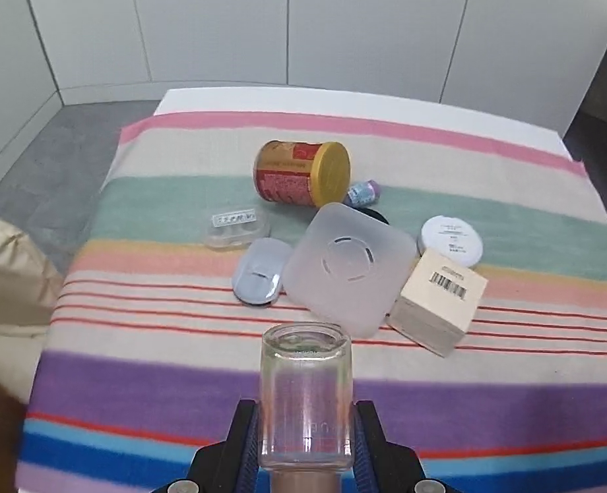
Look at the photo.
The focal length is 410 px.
- Now determine: the tipped can at (301, 174) or pixel (227, 54), which is farther from the camera?
- pixel (227, 54)
- How far is pixel (55, 231) from me, looking through this camera?
- 94.2 cm
- Distance from camera: which is greater, pixel (376, 81) or pixel (351, 14)?
- pixel (376, 81)
- Checking: how far is pixel (451, 246) from my camera right now?
- 32.0 cm
- How much distance lies between pixel (227, 54) and the tipped can at (301, 174), point to point?
- 102.5 cm
- Between pixel (179, 70) and pixel (514, 339), which is nearer the lens?
- pixel (514, 339)
